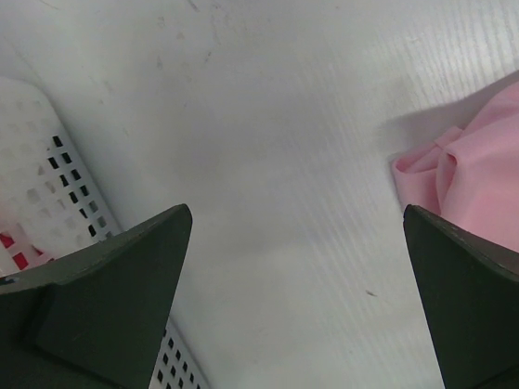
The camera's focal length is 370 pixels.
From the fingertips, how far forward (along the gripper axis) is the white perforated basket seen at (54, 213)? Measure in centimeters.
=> 1.5cm.
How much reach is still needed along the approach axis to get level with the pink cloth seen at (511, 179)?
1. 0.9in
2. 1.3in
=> 2. 1.3in
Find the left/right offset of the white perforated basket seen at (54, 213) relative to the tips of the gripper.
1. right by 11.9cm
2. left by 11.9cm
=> 2. left by 11.9cm
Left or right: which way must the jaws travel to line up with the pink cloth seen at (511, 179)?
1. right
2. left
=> 1. right
